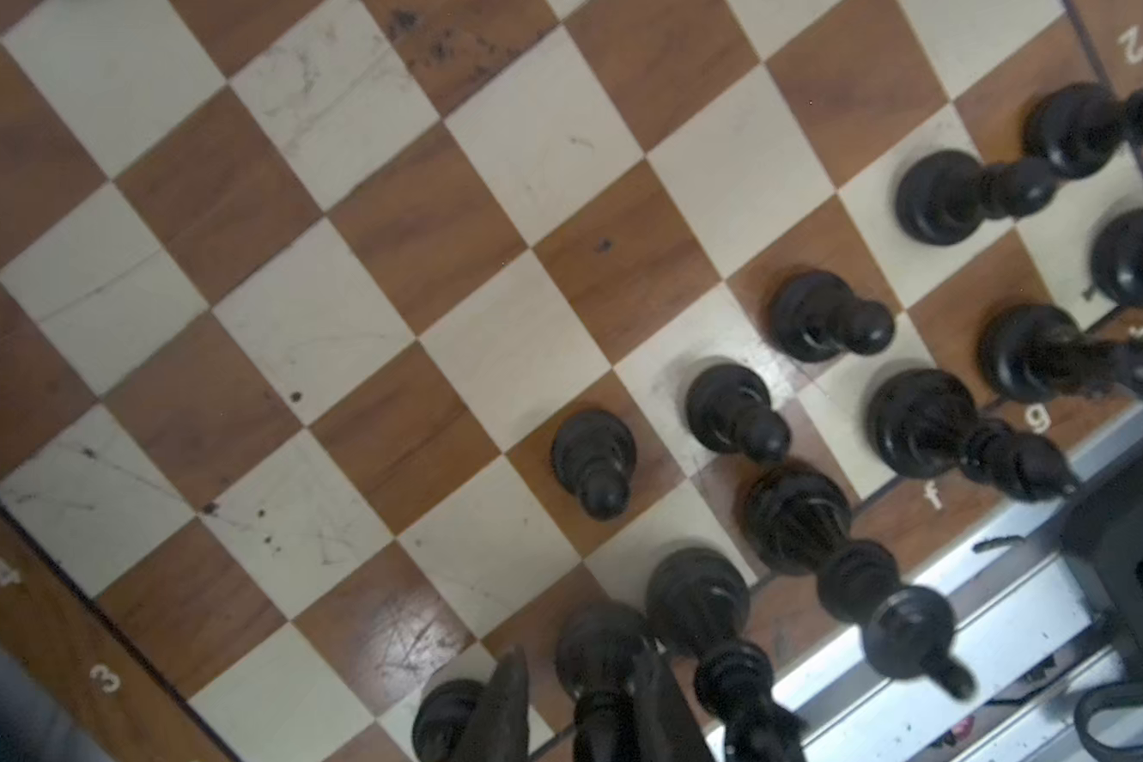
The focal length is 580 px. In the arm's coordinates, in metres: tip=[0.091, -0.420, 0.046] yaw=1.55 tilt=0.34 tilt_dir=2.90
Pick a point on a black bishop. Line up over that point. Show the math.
Black bishop: pixel (605, 716)
Spot straight below the gripper: (578, 694)
Offset right in the picture ≈ 0.004 m
Offset up in the picture ≈ 0.001 m
Picture right, in the arm's axes = (cos(yaw), sin(yaw)) = (cos(1.55), sin(1.55)) = (0.021, 1.000)
Picture up, in the arm's axes = (-sin(yaw), cos(yaw)) = (-1.000, 0.021)
Move = offset right × picture right + offset up × picture up = 0.004 × (0.021, 1.000) + 0.001 × (-1.000, 0.021) = (-0.001, 0.004) m
Target = tip + move = (0.091, -0.420) + (-0.001, 0.004) = (0.090, -0.416) m
Length of the move = √((-0.001)² + 0.004²) = 0.004 m
Lined up already (within 0.02 m)? 0.004 < 0.02, so yes
